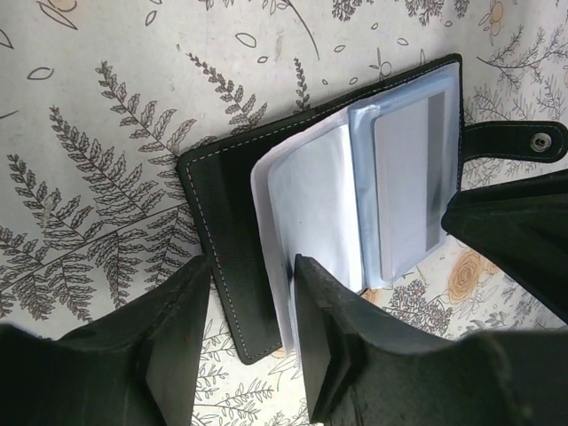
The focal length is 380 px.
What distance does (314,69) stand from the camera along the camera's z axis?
15.5 cm

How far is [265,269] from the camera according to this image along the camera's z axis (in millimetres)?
163

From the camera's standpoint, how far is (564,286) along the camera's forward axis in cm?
18.2

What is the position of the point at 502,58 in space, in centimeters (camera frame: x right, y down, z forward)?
(12.5, -8.9, 22.6)

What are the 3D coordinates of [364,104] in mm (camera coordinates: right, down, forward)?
(33, -45, 162)

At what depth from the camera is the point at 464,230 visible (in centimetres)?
19.6

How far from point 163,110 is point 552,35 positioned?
25.3cm

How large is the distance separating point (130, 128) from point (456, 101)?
0.514 feet

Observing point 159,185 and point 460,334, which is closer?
point 159,185

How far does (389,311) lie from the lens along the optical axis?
234mm

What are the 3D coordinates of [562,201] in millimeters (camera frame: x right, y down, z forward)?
(118, -5, 169)

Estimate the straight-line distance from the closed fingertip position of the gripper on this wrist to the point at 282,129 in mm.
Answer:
54

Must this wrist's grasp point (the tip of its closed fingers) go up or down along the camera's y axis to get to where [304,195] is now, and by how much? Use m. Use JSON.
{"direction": "up", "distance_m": 0.027}

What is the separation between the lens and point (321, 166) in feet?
0.52

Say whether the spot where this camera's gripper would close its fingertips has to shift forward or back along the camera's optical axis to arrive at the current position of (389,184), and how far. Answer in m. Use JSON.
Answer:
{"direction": "forward", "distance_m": 0.032}

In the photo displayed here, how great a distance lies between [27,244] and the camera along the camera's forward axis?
0.11 m

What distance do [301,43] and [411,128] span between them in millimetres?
66

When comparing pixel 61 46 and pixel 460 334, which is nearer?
pixel 61 46

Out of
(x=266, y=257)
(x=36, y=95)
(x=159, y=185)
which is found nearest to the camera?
(x=36, y=95)

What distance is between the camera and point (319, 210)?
6.50 inches

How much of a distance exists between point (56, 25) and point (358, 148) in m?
0.12

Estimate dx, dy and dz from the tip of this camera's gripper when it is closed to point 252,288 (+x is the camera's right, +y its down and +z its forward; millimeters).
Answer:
(-2, 12, 15)

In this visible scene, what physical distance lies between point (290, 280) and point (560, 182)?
0.14 meters

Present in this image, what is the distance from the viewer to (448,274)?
10.31 inches

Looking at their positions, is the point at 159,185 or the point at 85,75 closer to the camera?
the point at 85,75

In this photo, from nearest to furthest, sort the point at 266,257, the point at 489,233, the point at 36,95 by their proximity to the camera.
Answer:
the point at 36,95 < the point at 266,257 < the point at 489,233
